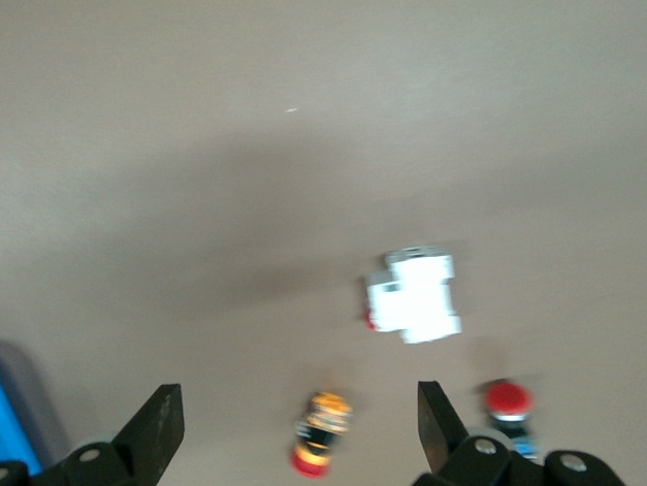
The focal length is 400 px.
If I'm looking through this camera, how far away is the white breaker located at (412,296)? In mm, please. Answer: About 339 millimeters.
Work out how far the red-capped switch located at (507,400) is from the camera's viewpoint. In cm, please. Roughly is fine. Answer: About 37 centimeters.
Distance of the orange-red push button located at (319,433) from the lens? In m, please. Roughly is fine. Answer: About 0.38 meters.
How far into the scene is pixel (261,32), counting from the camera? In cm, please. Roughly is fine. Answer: About 31 centimeters.
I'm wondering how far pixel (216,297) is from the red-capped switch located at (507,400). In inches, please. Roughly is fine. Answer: About 11 inches.
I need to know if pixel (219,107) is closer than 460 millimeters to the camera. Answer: Yes.
